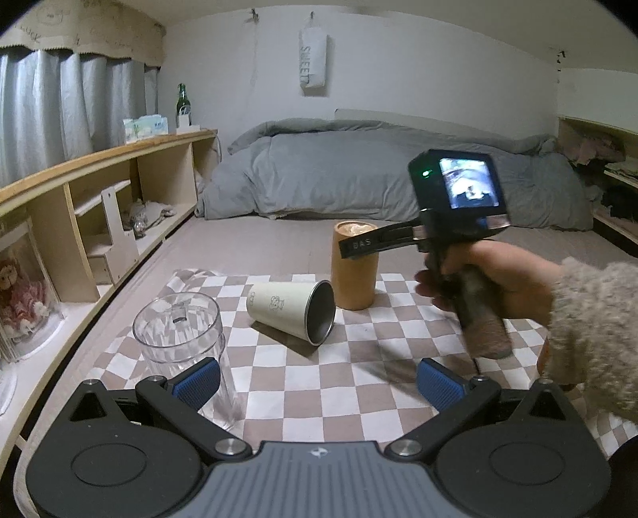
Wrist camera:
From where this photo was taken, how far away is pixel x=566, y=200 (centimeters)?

It's 105.2 cm away.

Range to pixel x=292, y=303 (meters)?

It's about 0.360 m away.

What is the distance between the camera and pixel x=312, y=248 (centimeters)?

The camera is 84.3 cm from pixel x=312, y=248.

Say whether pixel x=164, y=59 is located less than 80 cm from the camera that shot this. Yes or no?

No

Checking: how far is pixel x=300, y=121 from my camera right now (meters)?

Looks like 1.162 m.

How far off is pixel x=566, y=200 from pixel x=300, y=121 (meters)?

Around 1.349 m, point to point.

